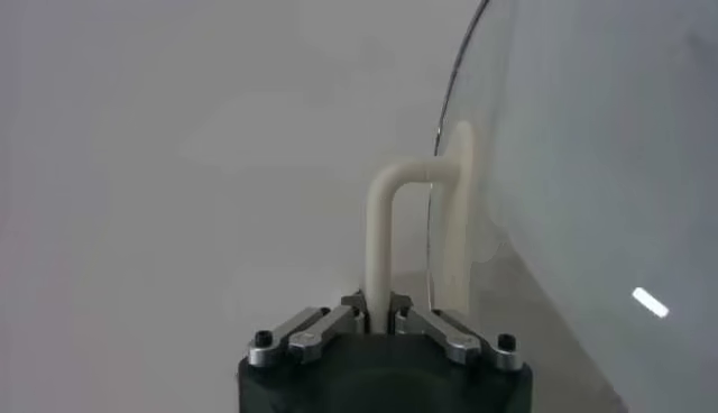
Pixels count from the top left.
Work out whether the spot at (x=298, y=257) or the spot at (x=314, y=121) is the more distant one. the spot at (x=298, y=257)
Estimate, in the real 3D scene, the distance from the spot at (x=85, y=162) to the spot at (x=298, y=257). 34.6cm
So how far away from us is the spot at (x=175, y=238) in this picture? 61.5cm
How far back from the lens is the spot at (x=85, y=162)? 53.0cm
How far is the spot at (x=310, y=241) away from the spot at (x=18, y=259)? 46.1cm
dist the spot at (x=264, y=291) to the spot at (x=175, y=238)? 17.7cm
